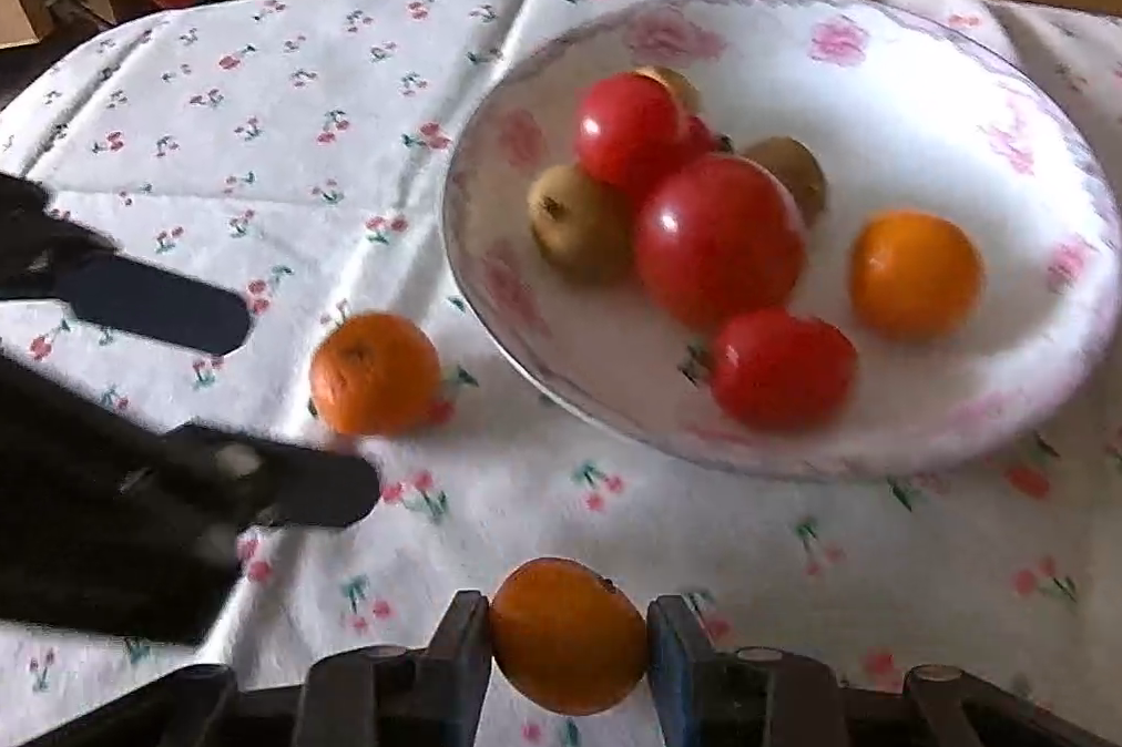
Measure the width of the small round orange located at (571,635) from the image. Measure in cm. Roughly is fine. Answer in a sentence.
My estimate is 3 cm.
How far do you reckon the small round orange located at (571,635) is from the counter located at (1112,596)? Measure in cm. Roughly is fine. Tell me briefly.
Looks like 13 cm.
